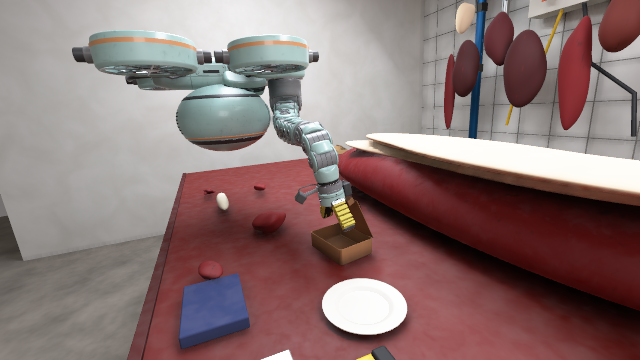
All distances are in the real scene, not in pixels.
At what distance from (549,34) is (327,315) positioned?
129.47 inches

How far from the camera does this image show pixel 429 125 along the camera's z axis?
4.15 m

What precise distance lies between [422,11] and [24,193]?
498.0cm

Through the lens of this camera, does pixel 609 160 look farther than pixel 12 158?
No

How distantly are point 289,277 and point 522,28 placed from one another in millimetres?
3391

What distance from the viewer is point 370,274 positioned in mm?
745

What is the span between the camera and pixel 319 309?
24.71 inches

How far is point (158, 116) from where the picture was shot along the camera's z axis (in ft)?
9.84

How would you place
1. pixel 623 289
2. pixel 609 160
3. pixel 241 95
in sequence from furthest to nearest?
pixel 241 95 → pixel 609 160 → pixel 623 289

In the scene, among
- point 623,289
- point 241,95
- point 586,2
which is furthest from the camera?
point 586,2

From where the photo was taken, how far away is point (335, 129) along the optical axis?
3785 millimetres

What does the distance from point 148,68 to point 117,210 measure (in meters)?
2.92

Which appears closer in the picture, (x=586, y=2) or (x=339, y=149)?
(x=586, y=2)

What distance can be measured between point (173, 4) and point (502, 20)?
3.06 m

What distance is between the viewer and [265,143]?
347.7 centimetres

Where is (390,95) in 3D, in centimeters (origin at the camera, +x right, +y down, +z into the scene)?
(97.9, -117.3, 399.2)

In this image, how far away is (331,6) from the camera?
3.44m

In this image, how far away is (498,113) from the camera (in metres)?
3.17

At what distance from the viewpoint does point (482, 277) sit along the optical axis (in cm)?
70.4

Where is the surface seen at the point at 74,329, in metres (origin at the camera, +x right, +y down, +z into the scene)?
(-1.577, 0.960, 1.847)

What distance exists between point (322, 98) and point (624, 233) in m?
3.35

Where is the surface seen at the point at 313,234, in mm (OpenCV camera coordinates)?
(-20, 168, 889)

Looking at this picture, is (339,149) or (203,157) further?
(339,149)
